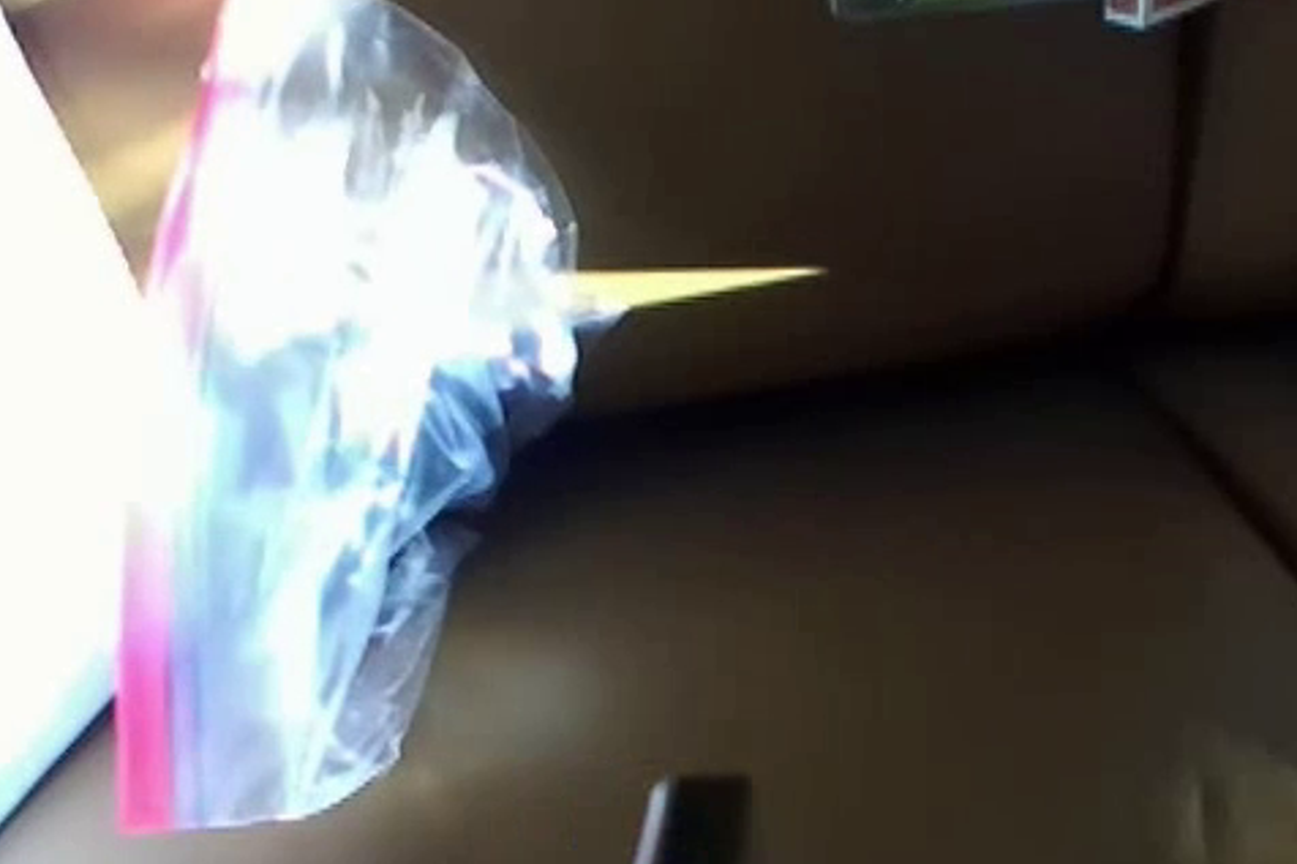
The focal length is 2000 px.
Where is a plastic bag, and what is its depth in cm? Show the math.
Pixel: (363, 249)
Endpoints: (224, 825), (449, 41)
Size in the image = sqrt((449 - 224)^2 + (825 - 41)^2) = 816 px
Real size ≈ 25.7 cm
Depth = focal length * real size / size in the image = 2000 * 25.7 / 816 = 63.0 cm
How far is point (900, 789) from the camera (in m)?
0.658
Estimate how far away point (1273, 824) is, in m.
0.659
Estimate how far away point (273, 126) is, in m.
0.611
